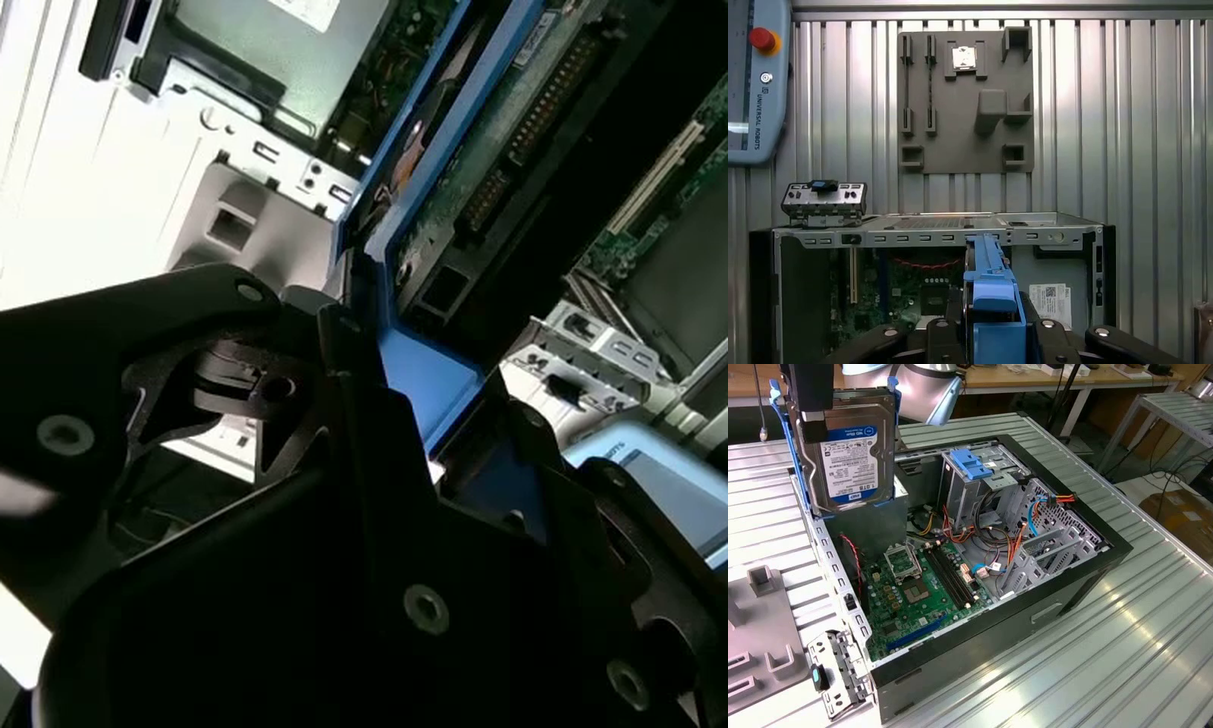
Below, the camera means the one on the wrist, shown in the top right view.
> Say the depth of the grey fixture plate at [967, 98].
Approximately 45.3 centimeters
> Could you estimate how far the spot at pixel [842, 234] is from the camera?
Approximately 28.9 centimeters
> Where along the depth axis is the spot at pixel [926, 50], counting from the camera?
Approximately 43.3 centimeters
